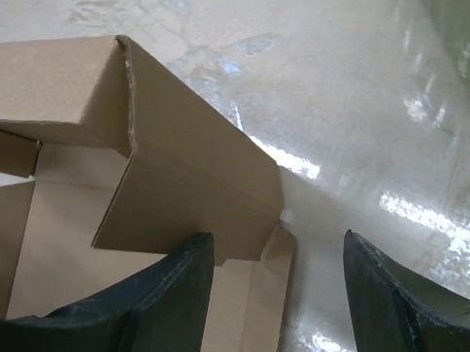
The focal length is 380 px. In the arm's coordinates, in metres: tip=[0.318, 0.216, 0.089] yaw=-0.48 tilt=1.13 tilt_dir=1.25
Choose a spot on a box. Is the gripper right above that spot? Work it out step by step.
Box: at (134, 168)
Going straight down, the gripper lands at: (318, 253)
Gap right in the picture ≈ -0.022 m
Gap up in the picture ≈ 0.014 m
Picture right, in the arm's axes = (cos(yaw), sin(yaw)) = (cos(-0.48), sin(-0.48)) = (0.887, -0.462)
Picture up, in the arm's axes = (-sin(yaw), cos(yaw)) = (0.462, 0.887)
Move = gap right · picture right + gap up · picture up = -0.022 · (0.887, -0.462) + 0.014 · (0.462, 0.887) = (-0.013, 0.023) m
Goal = tip + move = (0.318, 0.216) + (-0.013, 0.023) = (0.305, 0.239) m
Length of the move = √((-0.013)² + 0.023²) = 0.026 m
Lined up (within 0.02 m)? 0.026 ≥ 0.02, so no
